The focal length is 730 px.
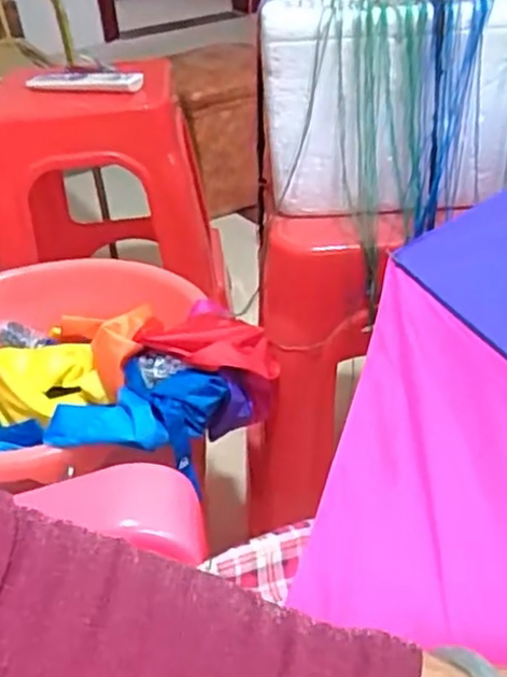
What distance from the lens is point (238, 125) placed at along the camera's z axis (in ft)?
5.490

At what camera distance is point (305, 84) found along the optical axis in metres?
0.634

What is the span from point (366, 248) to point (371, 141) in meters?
0.093

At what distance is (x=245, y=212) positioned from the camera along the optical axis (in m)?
1.730

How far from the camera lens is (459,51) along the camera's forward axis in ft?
2.013

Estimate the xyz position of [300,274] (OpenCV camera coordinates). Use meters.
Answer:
(0.044, -0.059, 0.678)

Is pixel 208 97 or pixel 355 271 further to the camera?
pixel 208 97

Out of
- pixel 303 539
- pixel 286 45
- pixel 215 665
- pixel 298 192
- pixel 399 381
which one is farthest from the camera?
pixel 298 192

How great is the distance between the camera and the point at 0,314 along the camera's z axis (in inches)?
35.96

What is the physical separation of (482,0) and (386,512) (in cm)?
43.2

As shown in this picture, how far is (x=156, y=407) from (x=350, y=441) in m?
0.259

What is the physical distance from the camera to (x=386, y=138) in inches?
25.46

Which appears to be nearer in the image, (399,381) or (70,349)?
(399,381)

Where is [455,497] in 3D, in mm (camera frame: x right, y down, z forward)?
(121, 95, 428)

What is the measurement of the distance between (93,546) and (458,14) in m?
0.511

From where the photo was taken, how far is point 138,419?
640 millimetres

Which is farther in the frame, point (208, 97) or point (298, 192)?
point (208, 97)

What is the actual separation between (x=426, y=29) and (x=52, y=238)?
96.5cm

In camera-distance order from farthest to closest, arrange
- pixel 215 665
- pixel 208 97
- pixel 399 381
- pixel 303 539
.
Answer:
pixel 208 97 → pixel 399 381 → pixel 303 539 → pixel 215 665

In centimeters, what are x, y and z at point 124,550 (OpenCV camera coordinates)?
(-5.7, 9.5, 32.7)

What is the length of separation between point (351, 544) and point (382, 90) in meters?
0.403

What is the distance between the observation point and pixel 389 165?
2.232ft

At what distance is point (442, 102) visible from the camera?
63.0 centimetres
